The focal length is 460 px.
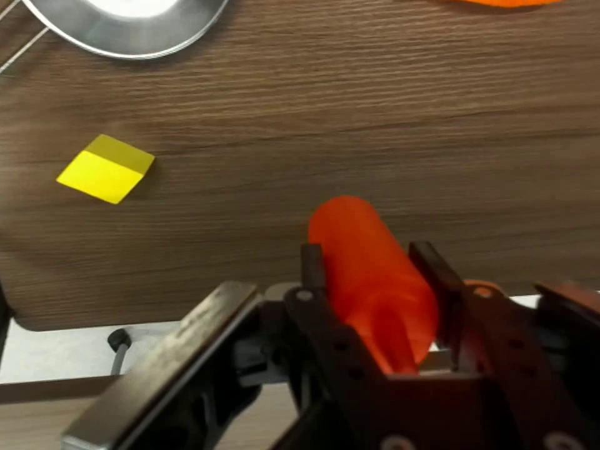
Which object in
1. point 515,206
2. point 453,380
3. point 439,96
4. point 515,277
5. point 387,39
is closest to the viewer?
point 453,380

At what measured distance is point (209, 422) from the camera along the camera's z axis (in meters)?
0.10

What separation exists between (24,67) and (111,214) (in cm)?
11.4

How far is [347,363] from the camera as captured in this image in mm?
89

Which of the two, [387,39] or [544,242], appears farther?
[544,242]

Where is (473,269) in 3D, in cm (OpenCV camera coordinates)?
(15.1, 3.9, 40.3)

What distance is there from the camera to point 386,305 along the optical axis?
0.13 meters

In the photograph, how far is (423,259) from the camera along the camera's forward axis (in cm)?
15.6

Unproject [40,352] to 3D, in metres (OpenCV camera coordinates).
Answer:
(-0.719, 0.354, 1.260)

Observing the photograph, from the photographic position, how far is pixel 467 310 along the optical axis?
0.12 metres

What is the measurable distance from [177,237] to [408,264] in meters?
0.25

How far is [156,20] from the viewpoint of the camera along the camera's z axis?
28.8cm

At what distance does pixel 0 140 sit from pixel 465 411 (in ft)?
1.14

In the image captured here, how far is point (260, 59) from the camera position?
0.31 metres

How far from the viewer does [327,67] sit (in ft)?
1.04

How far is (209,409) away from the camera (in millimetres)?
103

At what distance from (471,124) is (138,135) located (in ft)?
0.80

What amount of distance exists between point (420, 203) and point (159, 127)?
0.21 metres

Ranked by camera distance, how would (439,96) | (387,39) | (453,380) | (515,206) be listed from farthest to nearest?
(515,206), (439,96), (387,39), (453,380)

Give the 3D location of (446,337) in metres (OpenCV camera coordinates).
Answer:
(0.044, 0.033, 0.137)

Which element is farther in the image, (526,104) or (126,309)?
(126,309)

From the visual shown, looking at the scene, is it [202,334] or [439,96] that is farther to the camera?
[439,96]

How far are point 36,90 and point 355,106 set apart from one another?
8.62 inches
